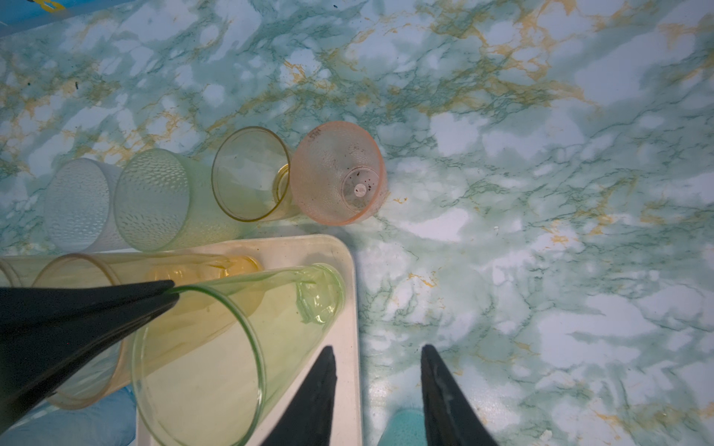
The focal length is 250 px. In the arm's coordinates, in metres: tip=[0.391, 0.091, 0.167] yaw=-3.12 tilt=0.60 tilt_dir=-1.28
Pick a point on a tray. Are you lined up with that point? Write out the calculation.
Tray: pixel (303, 249)
Going straight down, the gripper lands at: (400, 291)
Offset right in the image ≈ -0.104 m
Offset up in the image ≈ 0.038 m
Image right, in the arm's axes = (cos(yaw), sin(yaw)) = (cos(-3.12), sin(-3.12)) = (-1.000, -0.022)
Image up, in the arm's axes = (-sin(yaw), cos(yaw)) = (0.022, -1.000)
Move = offset right × image right + offset up × image up = -0.104 × (-1.000, -0.022) + 0.038 × (0.022, -1.000) = (0.105, -0.036) m
New position = tip + move = (0.391, 0.091) + (0.105, -0.036) = (0.496, 0.055) m
Distance to move = √(0.105² + (-0.036)²) = 0.111 m
Lined up (within 0.02 m)? 0.111 ≥ 0.02, so no
